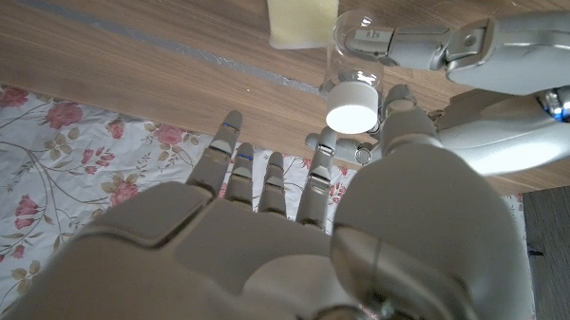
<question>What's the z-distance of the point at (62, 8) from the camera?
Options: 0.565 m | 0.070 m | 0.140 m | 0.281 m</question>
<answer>0.281 m</answer>
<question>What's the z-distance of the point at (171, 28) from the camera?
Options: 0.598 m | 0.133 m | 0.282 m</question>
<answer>0.282 m</answer>
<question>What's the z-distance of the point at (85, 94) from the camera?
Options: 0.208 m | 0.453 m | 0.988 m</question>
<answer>0.453 m</answer>
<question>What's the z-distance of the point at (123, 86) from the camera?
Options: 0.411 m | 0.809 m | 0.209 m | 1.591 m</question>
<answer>0.411 m</answer>
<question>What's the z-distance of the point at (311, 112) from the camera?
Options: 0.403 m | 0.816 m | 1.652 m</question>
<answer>0.403 m</answer>
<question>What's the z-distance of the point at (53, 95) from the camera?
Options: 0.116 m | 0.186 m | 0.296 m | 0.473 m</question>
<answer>0.473 m</answer>
